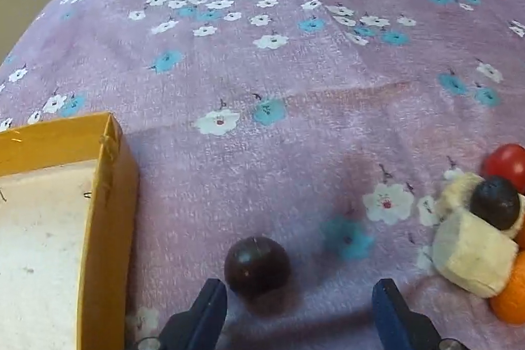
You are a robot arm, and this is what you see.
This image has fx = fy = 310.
Query: Always grabbing the leftmost remaining item in view, which of the dark plum or the red tomato near (x=511, y=163) gets picked second?
Result: The red tomato
Query: Would the red tomato near (x=511, y=163) have to move rightward in the picture to reach its centre?
Result: No
Query: Turn the image a quarter turn anticlockwise: which of the dark plum or the red tomato near (x=511, y=163) is then nearer the right-hand edge?
Result: The dark plum
